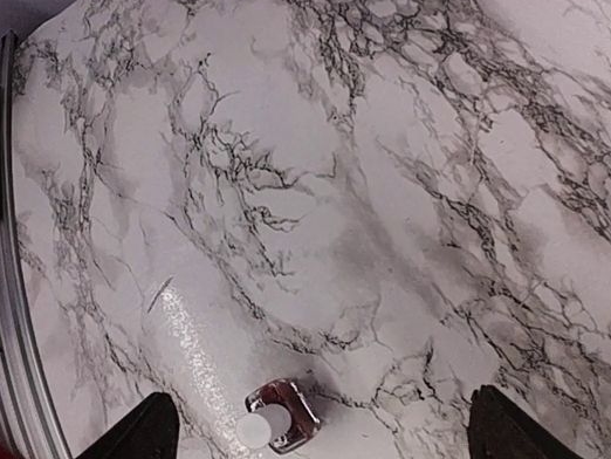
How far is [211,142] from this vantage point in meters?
0.275

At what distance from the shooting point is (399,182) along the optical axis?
23.7 centimetres

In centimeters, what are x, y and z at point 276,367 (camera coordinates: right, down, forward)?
(-1.6, 7.7, 21.8)

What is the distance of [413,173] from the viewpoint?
0.237m

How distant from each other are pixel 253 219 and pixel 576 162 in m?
0.211

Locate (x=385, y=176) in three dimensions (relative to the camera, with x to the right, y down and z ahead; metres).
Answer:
(0.049, -0.032, 0.240)

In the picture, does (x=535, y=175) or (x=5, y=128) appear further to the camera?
(x=5, y=128)

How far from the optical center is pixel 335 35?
284mm

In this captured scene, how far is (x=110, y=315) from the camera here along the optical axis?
249 mm

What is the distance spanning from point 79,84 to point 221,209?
0.224m

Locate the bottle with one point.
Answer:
(274, 422)

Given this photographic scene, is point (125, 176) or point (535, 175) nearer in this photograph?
point (535, 175)

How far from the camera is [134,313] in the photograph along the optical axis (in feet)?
0.808

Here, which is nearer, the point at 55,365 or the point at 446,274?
the point at 446,274

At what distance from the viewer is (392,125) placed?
0.250 metres

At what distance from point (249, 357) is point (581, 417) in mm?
194

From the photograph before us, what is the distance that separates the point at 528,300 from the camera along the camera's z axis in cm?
20.0

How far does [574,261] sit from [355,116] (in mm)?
166
